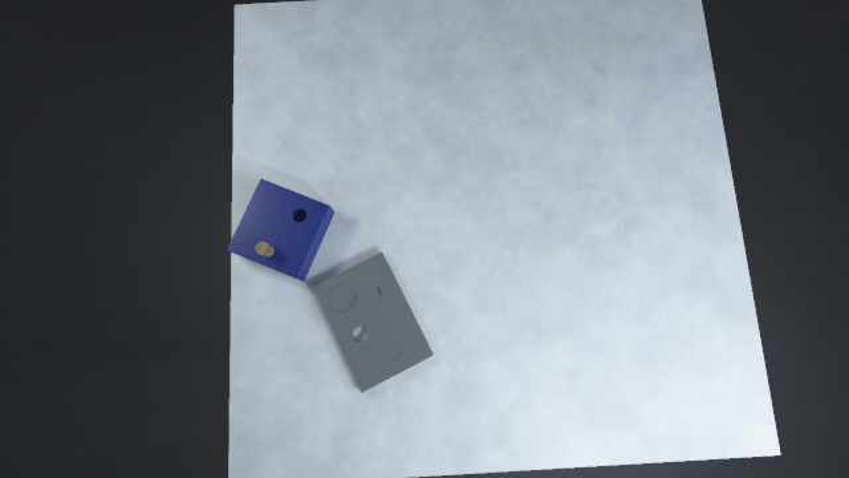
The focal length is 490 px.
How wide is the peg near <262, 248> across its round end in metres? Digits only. 0.02
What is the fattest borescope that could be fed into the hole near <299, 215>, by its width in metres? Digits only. 0.02
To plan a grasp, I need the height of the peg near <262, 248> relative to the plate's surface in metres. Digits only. 0.03
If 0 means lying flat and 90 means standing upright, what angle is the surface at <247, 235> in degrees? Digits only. 0
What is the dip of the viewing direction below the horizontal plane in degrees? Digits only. 80
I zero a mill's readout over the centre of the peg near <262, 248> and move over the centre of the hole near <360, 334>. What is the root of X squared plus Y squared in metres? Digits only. 0.20
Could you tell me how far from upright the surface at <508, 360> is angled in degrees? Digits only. 90
